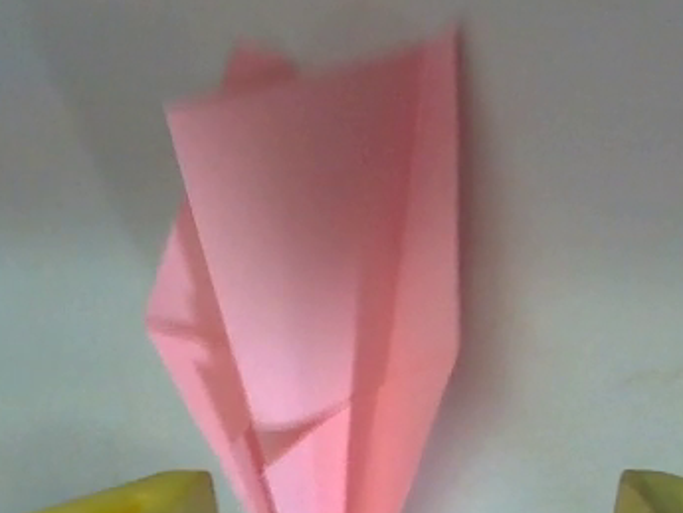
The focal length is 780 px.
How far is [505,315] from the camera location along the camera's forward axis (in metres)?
0.22

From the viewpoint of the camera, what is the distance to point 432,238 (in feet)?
0.77

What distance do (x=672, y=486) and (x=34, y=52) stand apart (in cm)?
35.7

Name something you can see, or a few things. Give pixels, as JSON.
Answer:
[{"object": "paper plane", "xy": [331, 294]}]

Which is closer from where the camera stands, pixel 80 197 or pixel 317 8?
pixel 317 8

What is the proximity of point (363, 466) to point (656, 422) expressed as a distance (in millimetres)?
94

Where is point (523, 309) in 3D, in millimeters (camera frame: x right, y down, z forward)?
(51, 15, 216)

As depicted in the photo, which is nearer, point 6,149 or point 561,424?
point 561,424

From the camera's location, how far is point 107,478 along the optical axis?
0.34 metres

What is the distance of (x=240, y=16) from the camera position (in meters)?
0.28

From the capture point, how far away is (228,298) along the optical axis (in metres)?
0.22

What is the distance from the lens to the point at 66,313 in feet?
1.17

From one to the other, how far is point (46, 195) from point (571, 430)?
263 millimetres

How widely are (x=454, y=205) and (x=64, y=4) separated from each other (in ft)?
0.73

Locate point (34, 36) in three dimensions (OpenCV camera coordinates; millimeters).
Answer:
(-142, -102, 369)

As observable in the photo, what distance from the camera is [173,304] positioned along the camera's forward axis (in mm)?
252

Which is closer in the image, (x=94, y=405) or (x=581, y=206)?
(x=581, y=206)

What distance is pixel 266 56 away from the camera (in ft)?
0.90
